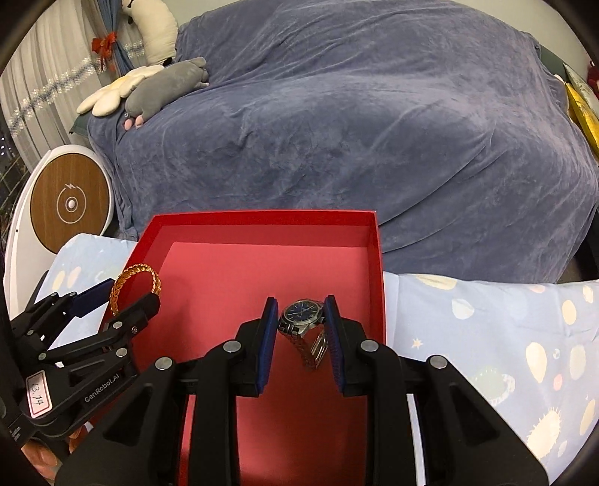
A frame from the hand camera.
Between point 364,260 and point 110,221, the one lying at greater depth is point 110,221.
The depth of point 370,249 is 20.1 cm.
The distance separating point 370,249 and point 316,156 is roughly 44.0 cm.
